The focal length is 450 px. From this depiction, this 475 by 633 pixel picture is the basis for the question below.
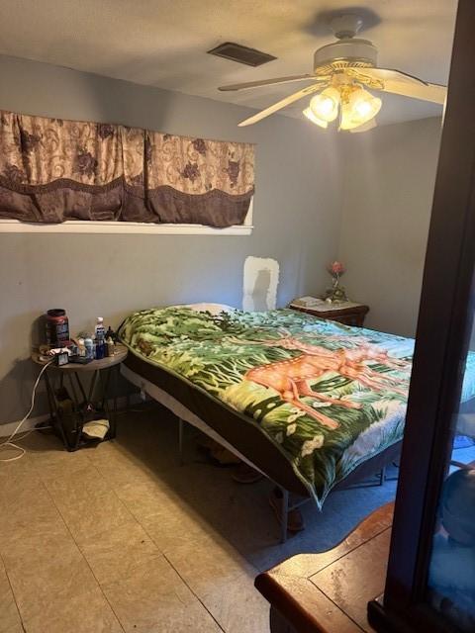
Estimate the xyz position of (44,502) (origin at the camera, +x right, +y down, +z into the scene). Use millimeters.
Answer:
(-996, 960, 2297)

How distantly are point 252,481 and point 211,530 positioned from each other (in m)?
0.44

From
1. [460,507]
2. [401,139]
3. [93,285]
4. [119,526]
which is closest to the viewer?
[460,507]

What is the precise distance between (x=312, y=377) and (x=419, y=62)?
180 centimetres

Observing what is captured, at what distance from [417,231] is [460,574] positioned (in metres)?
3.75

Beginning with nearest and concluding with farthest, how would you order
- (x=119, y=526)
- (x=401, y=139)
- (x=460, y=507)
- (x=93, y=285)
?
(x=460, y=507), (x=119, y=526), (x=93, y=285), (x=401, y=139)

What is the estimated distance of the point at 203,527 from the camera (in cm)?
216

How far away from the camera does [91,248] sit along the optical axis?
3.08m

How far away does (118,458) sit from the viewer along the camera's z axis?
8.99 ft

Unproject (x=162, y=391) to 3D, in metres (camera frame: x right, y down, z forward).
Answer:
(-0.45, 0.45, 2.70)

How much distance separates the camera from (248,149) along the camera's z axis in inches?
146

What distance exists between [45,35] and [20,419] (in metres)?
2.29

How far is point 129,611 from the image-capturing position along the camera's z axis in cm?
169

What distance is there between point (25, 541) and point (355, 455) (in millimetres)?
1536

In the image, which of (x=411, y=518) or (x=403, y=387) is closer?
(x=411, y=518)

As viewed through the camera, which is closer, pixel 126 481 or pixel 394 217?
pixel 126 481

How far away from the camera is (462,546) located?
0.64m

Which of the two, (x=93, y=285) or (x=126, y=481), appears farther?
(x=93, y=285)

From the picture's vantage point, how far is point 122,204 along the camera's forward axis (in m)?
3.12

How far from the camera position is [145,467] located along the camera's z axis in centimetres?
266

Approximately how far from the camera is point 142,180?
10.4ft

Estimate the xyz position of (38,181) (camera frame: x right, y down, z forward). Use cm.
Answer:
(-124, -84, 278)

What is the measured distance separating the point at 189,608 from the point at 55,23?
2.60 m
